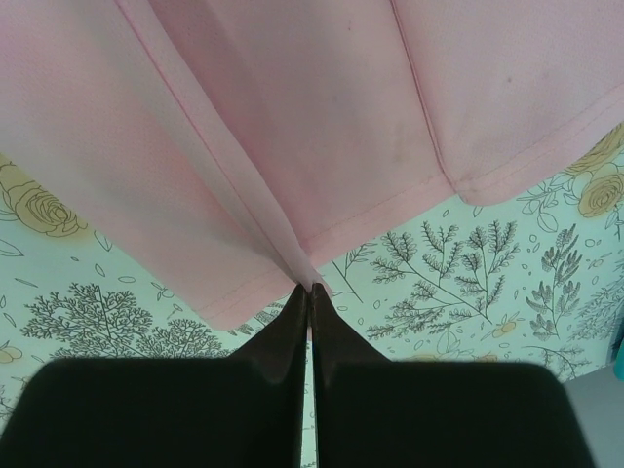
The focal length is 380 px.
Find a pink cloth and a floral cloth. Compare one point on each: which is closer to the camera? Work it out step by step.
Pink cloth: at (241, 140), depth ≈ 14.6 cm
Floral cloth: at (517, 280), depth ≈ 23.2 cm
Compare the depths: 14.6 < 23.2
Closer: pink cloth
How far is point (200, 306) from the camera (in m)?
0.190
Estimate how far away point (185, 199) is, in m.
0.154
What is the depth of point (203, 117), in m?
0.136
